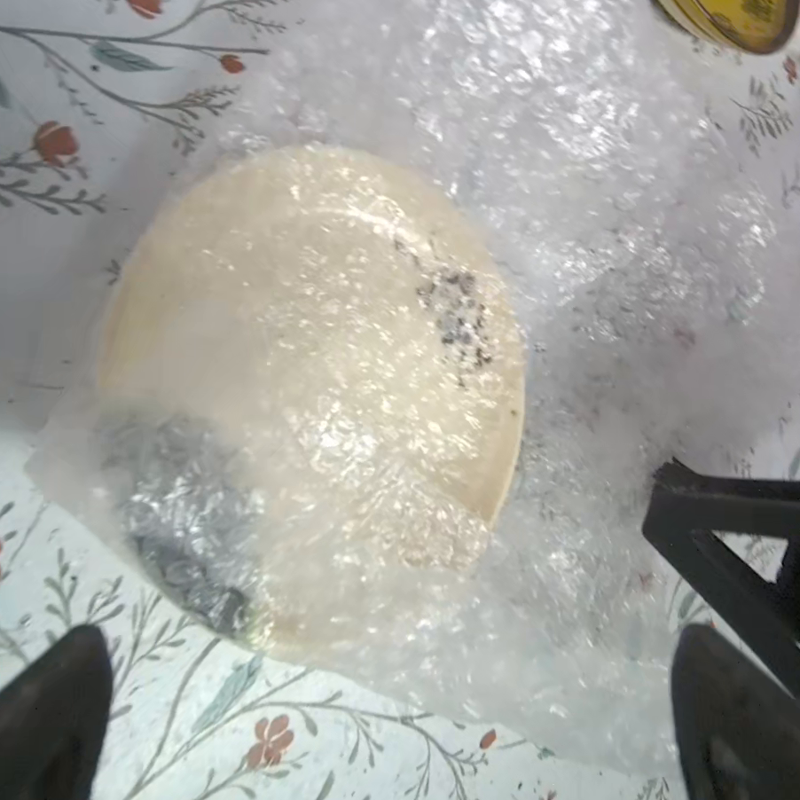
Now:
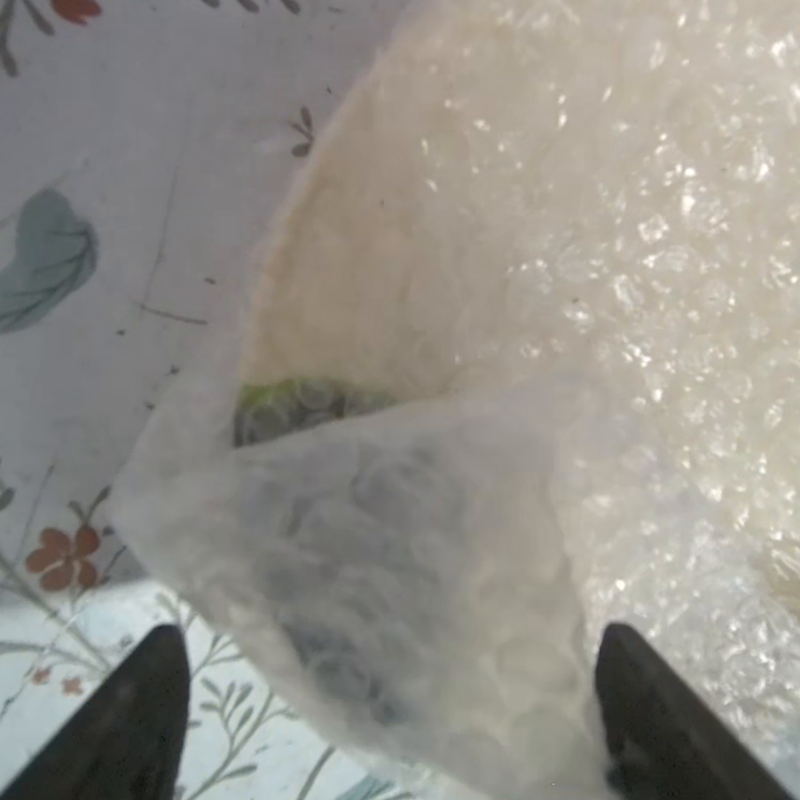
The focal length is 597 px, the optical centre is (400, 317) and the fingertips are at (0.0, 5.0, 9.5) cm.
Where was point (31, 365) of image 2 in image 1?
out of view
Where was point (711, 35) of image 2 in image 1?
[315, 199]
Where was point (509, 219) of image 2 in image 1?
[234, 296]
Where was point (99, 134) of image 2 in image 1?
out of view
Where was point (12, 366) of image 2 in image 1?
out of view
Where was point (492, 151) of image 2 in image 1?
[216, 263]
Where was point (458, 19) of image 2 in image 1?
[185, 206]
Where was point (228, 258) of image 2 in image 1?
[76, 346]
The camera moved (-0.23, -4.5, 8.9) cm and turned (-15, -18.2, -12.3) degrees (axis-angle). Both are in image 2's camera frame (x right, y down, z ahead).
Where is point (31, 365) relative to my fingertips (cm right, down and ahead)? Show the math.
Same point in image 1: out of view, so can't triangulate
Depth by eye ≈ 9.7 cm
Right of the camera = (x − centre x) × depth ÷ focal length = (31 − 400) × 9.7 ÷ 597 = -6.0 cm
Down from the camera = (y − centre y) × depth ÷ focal length = (365 − 317) × 9.7 ÷ 597 = 0.8 cm
Offset = (right, down, depth) − fingertips = (-6.0, 0.8, 9.7) − (0.0, 5.0, 9.5) = (-6.0, -4.2, 0.2) cm
Between the fingers? no
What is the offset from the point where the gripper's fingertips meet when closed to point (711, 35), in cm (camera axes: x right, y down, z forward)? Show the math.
Same point in image 1: (315, 199)
Lens distortion: small
Without the rotation = (315, 199) rotated by (15, 18.2, 12.3) degrees = (556, 25)
Shift in x = 556 − 711 = -155 px
Pixels from centre = 556 − 400 = 156 px
Depth = (focal length × move right − pixels from centre × move ahead) ÷ shift = (597 × (-0.23) − 156 × 8.9) ÷ (-155) = (-137.31 − 1388.4) ÷ (-155) = -1525.71 ÷ (-155) = 9.8 cm
Right of the camera ≈ 5.2 cm
Down from the camera ≈ -4.4 cm
Offset = (right, down, depth) − fingertips = (5.2, -4.4, 9.8) − (0.0, 5.0, 9.5) = (5.2, -9.4, 0.3) cm
Between the fingers? no
